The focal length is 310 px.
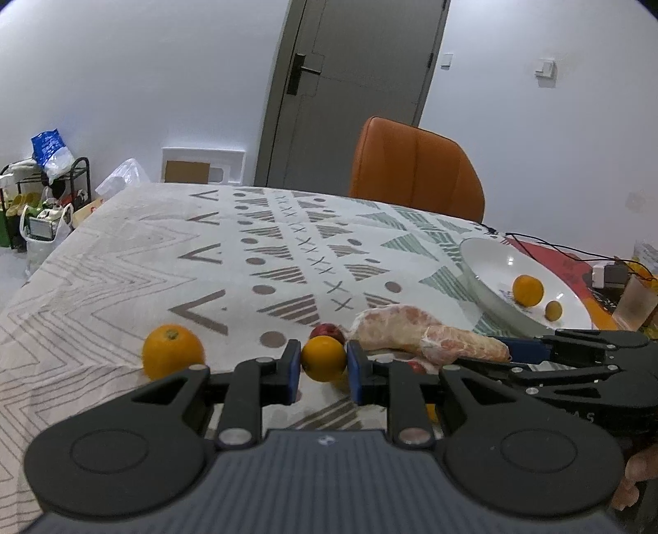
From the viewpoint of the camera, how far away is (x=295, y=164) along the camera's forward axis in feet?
5.33

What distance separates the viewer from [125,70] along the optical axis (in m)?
1.06

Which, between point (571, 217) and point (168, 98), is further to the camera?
point (168, 98)

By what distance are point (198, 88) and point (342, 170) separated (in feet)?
3.09

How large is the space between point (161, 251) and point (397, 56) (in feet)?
5.73

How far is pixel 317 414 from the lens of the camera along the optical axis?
0.552ft

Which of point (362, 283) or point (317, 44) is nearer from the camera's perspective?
point (362, 283)

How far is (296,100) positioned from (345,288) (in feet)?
4.90

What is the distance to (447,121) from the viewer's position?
4.582 feet

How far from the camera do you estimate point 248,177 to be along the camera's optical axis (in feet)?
5.24

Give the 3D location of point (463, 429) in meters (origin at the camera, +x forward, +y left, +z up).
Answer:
(0.056, -0.030, -0.034)

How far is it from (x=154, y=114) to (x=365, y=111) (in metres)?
1.16

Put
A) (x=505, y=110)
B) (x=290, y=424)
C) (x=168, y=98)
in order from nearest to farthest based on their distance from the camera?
(x=290, y=424) < (x=505, y=110) < (x=168, y=98)

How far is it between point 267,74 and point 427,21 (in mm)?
1021

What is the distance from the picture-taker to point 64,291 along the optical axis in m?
0.18

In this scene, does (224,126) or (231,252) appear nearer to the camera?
(231,252)

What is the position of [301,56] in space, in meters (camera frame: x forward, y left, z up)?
(1.287, 0.127, 1.131)

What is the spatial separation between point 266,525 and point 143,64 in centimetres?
178.5

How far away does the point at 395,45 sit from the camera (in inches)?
52.71

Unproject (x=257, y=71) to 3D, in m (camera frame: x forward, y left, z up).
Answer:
(1.289, 0.349, 1.041)

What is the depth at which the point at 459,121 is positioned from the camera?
1306mm

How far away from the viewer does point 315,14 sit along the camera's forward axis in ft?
3.80

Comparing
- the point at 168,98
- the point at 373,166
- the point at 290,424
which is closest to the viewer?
the point at 290,424
